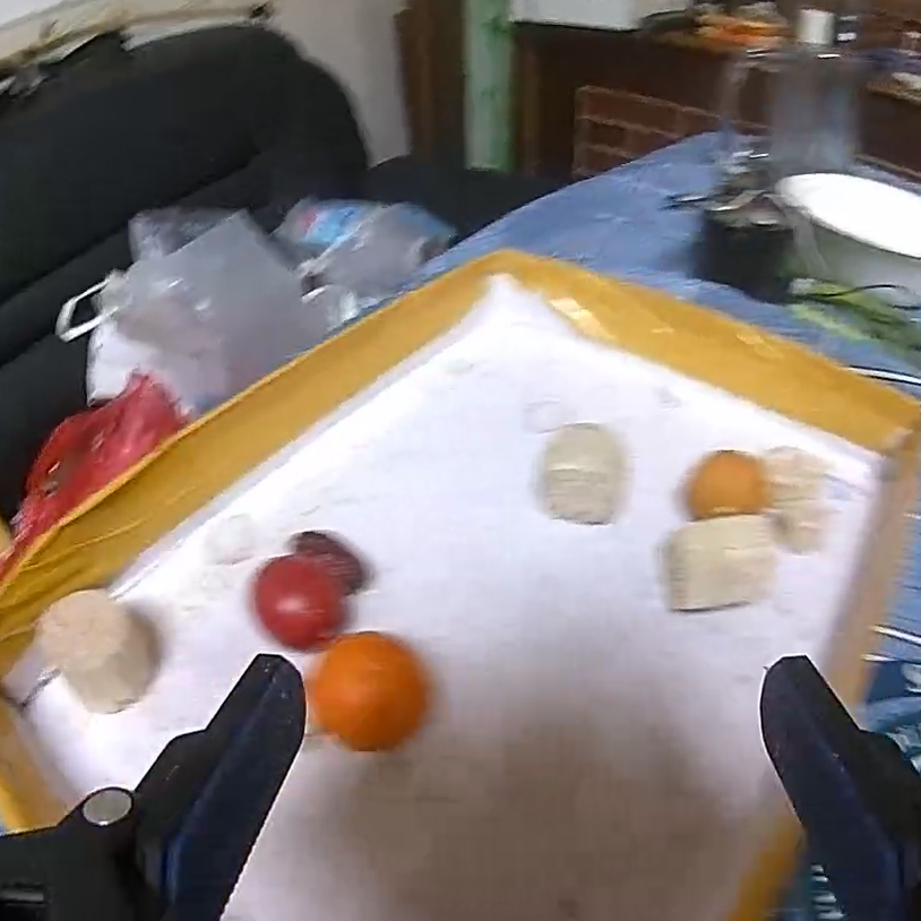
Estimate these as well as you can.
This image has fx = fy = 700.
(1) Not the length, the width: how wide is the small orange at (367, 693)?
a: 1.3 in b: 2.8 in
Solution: a
